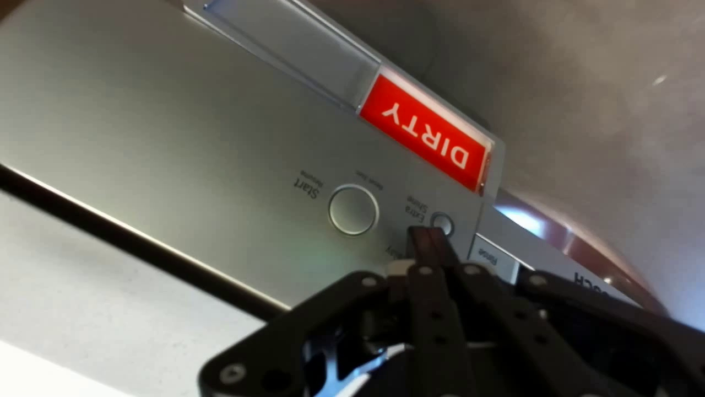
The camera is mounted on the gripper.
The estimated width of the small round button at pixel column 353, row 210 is 21 millimeters.
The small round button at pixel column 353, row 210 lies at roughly 172 millimeters from the camera.
